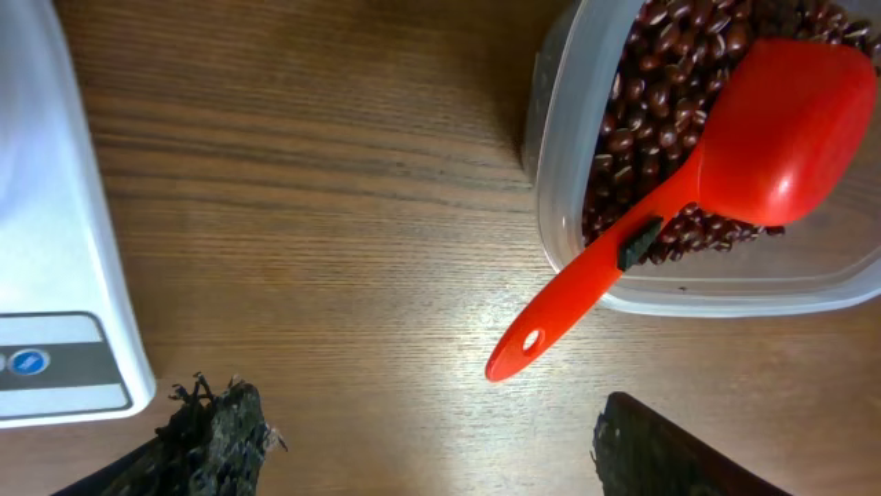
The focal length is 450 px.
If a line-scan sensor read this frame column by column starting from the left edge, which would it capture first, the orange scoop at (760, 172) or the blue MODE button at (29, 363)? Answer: the blue MODE button
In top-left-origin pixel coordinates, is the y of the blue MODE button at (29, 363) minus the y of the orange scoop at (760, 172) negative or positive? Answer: positive
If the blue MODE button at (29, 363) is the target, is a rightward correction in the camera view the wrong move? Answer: yes
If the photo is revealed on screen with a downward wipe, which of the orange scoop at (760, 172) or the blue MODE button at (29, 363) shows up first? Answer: the orange scoop
